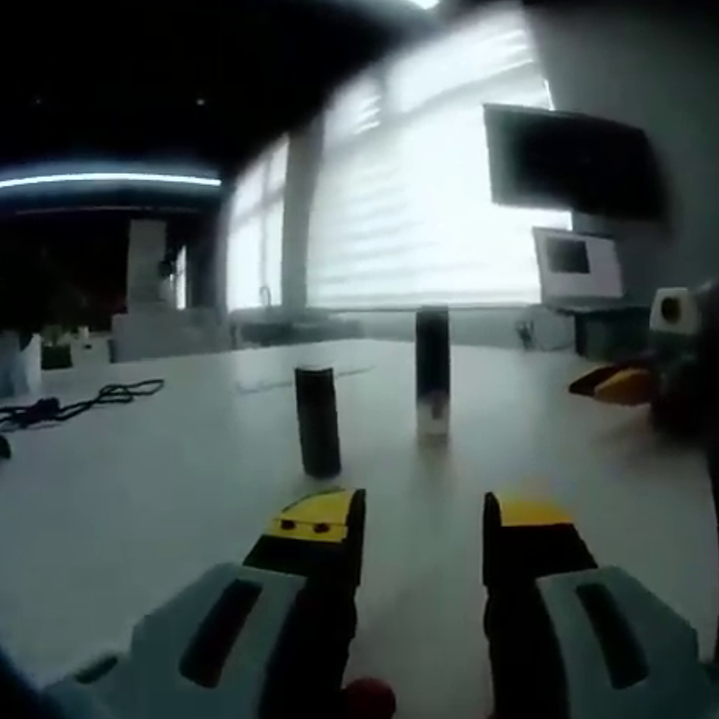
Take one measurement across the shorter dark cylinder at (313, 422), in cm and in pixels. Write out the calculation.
True size ≈ 2.8 cm
Edges: (299, 424), (337, 421)
Size in the image = √((337 − 299)² + (424 − 421)²) = 38 px
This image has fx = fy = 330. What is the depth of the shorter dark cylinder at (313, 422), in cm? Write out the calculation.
Distance from the camera = focal length × true size / size in the image = 330 × 2.8 / 38 = 24.3 cm
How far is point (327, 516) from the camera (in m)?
0.090
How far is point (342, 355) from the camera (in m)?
0.886
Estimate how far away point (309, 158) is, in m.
2.367
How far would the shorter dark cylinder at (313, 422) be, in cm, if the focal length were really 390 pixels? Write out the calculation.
Distance from the camera = focal length × true size / size in the image = 390 × 2.8 / 38 = 28.7 cm
